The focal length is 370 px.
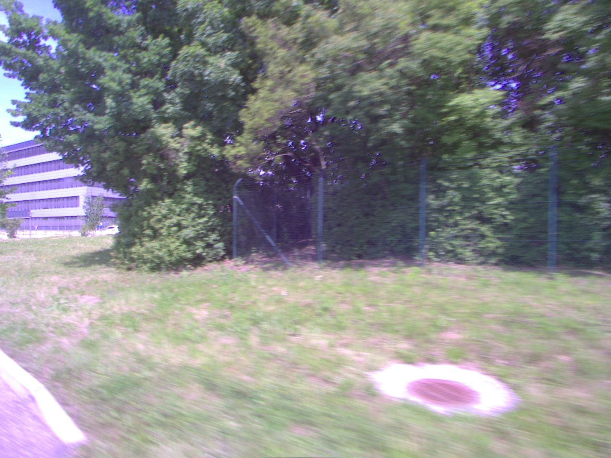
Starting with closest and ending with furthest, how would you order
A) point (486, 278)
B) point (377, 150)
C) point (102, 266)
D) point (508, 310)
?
point (508, 310)
point (486, 278)
point (377, 150)
point (102, 266)

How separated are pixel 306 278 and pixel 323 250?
115 centimetres

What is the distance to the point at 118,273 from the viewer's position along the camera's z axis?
10658 mm

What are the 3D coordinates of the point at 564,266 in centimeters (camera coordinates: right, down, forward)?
(601, 84, 879)

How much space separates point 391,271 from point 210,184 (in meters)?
6.23

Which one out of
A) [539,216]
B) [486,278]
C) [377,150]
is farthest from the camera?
[377,150]

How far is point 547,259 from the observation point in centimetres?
882

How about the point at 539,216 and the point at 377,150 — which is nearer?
the point at 539,216

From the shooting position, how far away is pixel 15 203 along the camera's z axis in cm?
2289

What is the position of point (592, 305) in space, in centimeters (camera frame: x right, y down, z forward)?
(423, 109, 558)

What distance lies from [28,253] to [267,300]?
14.5 m

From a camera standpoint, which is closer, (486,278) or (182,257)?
(486,278)

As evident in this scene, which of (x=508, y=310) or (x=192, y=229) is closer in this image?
(x=508, y=310)

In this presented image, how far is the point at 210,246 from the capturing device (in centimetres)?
1187

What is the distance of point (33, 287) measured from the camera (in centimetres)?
845

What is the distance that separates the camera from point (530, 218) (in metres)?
8.77

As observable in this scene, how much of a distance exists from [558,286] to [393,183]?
5128 millimetres

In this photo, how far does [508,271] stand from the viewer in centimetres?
853

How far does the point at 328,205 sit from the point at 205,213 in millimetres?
3750

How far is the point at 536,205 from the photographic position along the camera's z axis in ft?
28.4

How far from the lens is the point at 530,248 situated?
29.9ft

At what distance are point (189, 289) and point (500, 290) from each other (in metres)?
6.05

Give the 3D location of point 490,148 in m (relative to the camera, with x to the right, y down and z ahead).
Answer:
(4.57, -1.91, 9.37)
